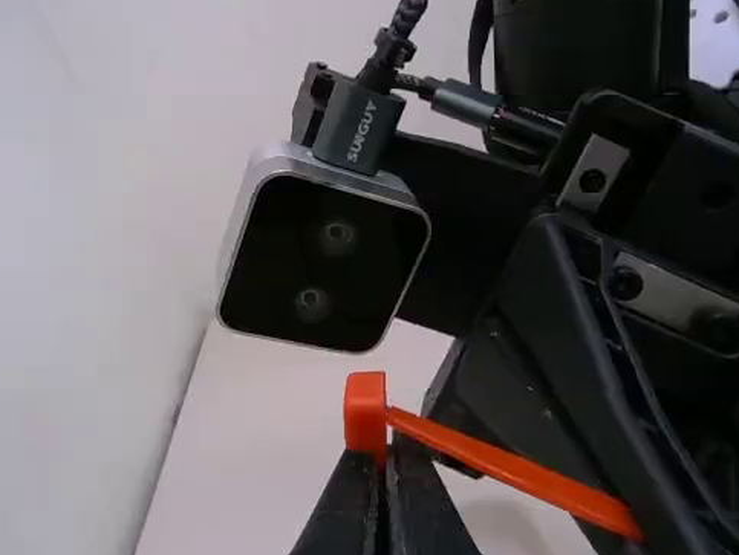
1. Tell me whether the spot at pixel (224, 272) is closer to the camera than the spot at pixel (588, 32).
yes
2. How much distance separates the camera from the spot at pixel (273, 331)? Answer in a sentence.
In camera coordinates, the spot at pixel (273, 331) has a depth of 5.6 inches.
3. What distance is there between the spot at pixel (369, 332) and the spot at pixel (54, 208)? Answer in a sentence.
A string stretched from the spot at pixel (369, 332) to the spot at pixel (54, 208) would measure 27.2 inches.
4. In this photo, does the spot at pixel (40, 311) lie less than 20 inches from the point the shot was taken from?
no
